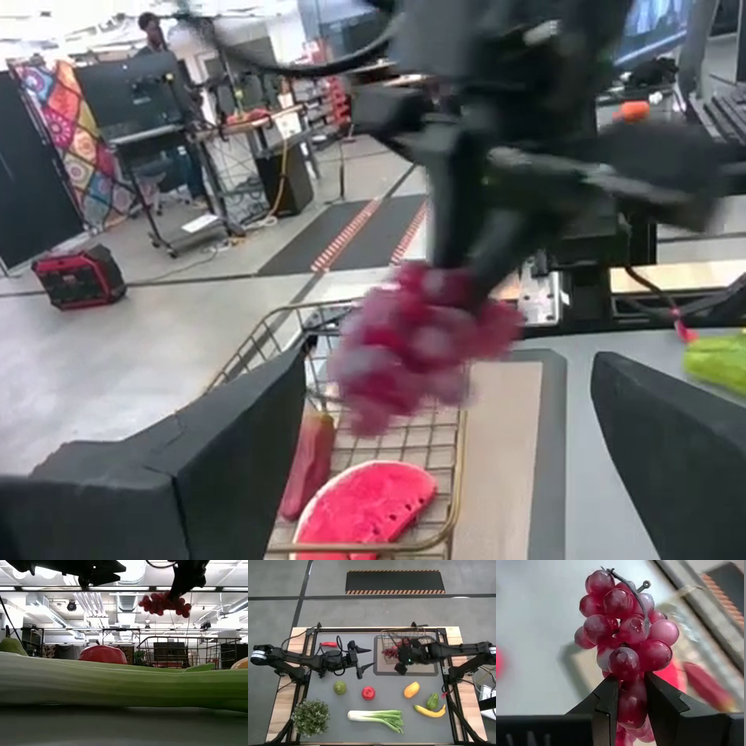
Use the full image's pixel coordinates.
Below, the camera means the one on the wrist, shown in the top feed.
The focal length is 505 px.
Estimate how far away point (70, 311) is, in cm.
352.7
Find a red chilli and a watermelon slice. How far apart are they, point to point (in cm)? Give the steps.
Red chilli: at (311, 461), depth ≈ 44.6 cm
Watermelon slice: at (369, 506), depth ≈ 39.6 cm
Offset across the image ≈ 5.8 cm
Depth offset = 44.6 - 39.6 = 5.0 cm
Straight-line distance = sqrt(offset across the image^2 + depth offset^2) = sqrt(5.8^2 + 5.0^2) = 7.7 cm
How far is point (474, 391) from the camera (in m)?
0.532
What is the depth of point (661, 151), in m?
0.188
